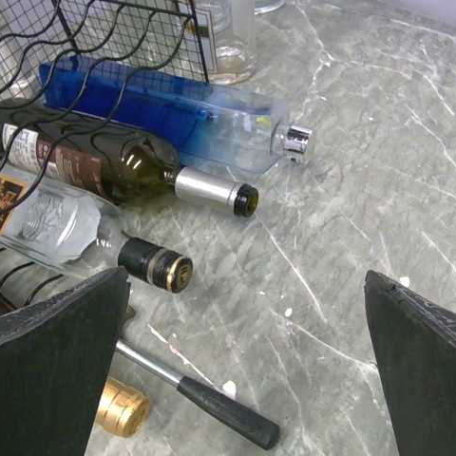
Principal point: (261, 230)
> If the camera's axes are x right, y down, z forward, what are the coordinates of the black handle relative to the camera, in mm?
[-20, 130, 291]
